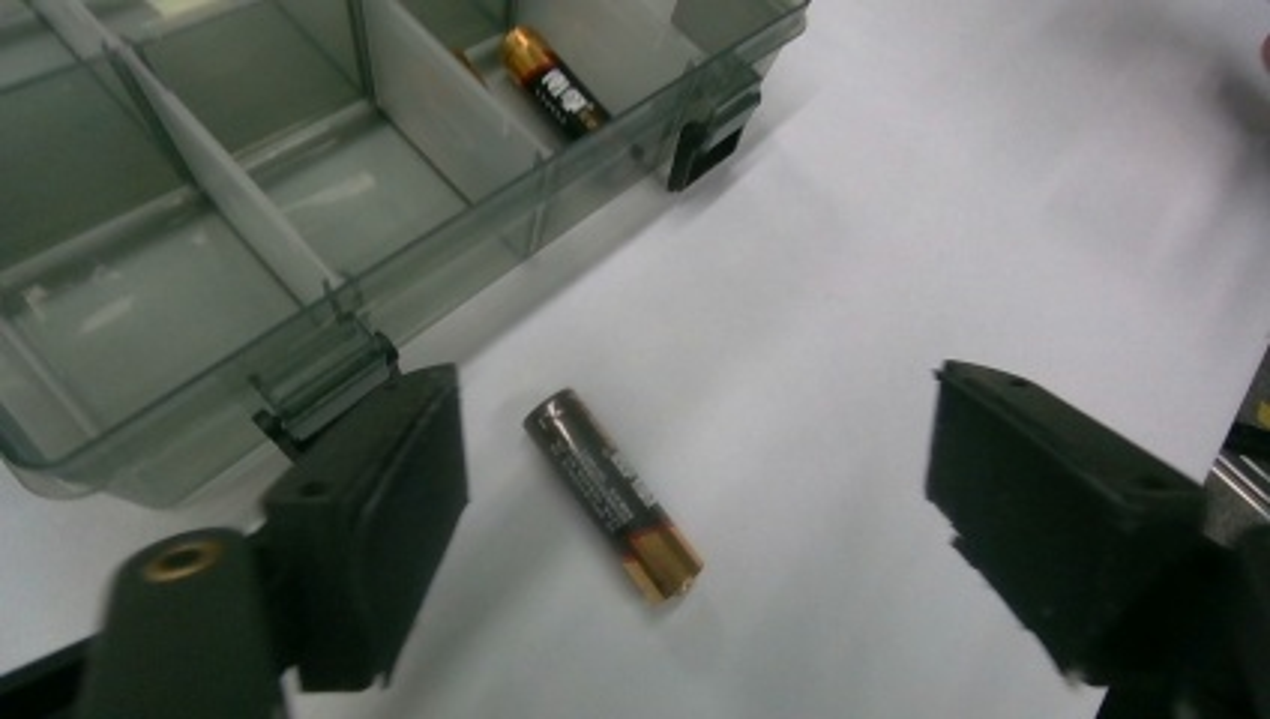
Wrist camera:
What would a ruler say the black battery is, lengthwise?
approximately 4.9 cm
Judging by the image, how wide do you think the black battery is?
approximately 1.3 cm
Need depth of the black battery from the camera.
approximately 13.7 cm
